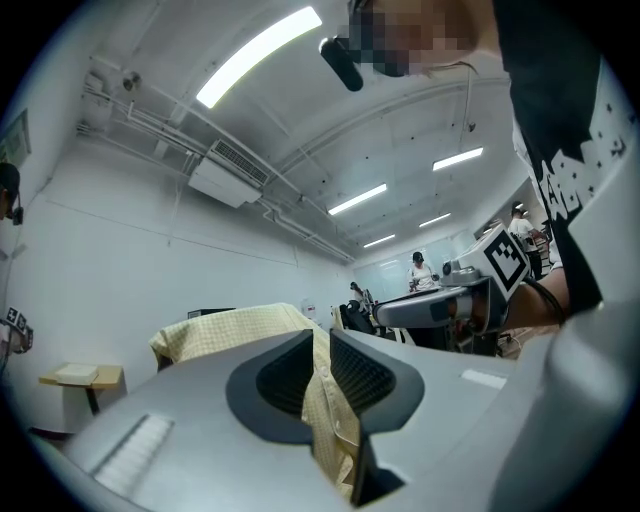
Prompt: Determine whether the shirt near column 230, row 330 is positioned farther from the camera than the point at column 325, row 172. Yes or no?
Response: No.

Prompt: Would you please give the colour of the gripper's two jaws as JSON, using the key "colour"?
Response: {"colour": "black"}

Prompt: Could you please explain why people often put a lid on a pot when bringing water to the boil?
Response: A lid traps heat and steam, so the water boils sooner and less energy is wasted.

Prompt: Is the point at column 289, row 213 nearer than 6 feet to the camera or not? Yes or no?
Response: No.

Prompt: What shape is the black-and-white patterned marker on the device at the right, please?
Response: Square.

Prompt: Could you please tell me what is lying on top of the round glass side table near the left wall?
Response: The table is wooden and angular; a pale, flat item is on it.

